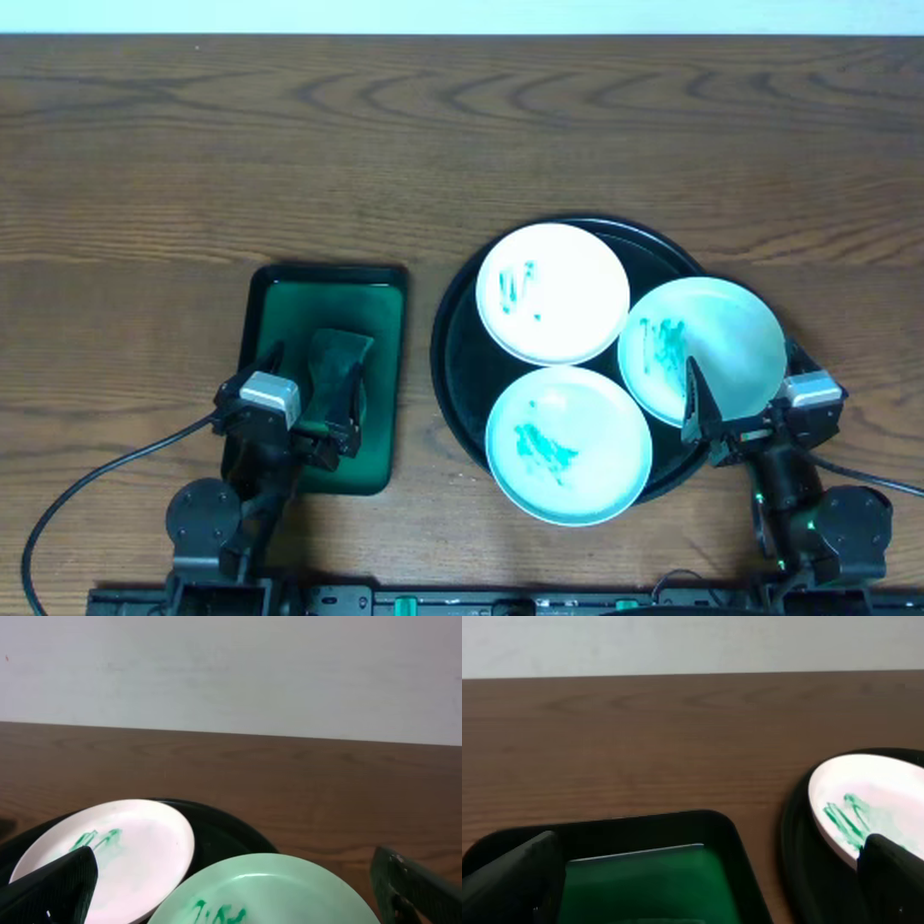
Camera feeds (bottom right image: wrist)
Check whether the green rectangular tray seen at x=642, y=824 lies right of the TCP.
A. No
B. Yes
A
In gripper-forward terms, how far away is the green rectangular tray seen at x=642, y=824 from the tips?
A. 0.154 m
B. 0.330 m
A
